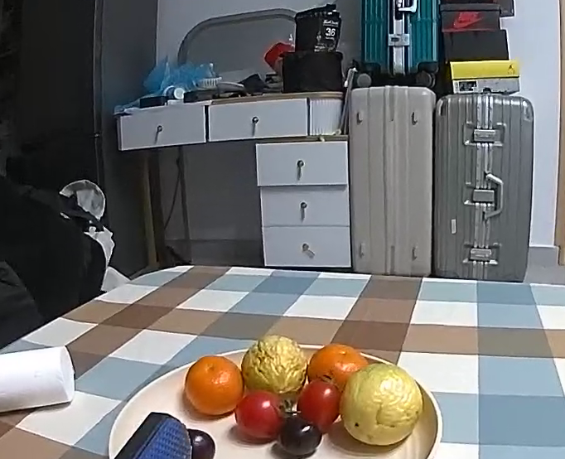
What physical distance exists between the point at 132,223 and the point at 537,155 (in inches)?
81.53

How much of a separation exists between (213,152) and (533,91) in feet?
5.515

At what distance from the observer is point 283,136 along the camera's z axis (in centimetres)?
213.1

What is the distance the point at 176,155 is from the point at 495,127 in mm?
1655

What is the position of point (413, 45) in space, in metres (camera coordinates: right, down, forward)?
(0.551, -0.832, 2.123)

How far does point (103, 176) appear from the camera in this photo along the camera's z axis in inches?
89.15

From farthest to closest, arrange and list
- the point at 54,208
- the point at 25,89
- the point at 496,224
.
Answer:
the point at 25,89
the point at 496,224
the point at 54,208

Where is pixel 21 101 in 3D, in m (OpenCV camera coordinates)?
(-1.404, -0.683, 2.371)

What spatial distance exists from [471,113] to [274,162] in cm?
86.7

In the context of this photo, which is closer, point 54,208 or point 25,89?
point 54,208

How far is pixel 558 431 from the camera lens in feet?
0.929

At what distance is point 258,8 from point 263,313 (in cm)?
238.2

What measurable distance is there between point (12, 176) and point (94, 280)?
1.885 metres

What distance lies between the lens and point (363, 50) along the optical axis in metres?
2.184

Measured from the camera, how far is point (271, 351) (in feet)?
1.148

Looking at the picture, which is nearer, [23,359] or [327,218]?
[23,359]

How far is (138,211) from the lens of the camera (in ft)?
8.273

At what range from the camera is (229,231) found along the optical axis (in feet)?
9.054

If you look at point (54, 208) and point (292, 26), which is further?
point (292, 26)

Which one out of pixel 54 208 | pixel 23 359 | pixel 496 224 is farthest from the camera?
pixel 496 224

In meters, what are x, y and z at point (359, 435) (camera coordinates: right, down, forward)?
(0.043, 0.123, 0.284)

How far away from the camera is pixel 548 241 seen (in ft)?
7.923

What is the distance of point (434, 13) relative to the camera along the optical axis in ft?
6.840
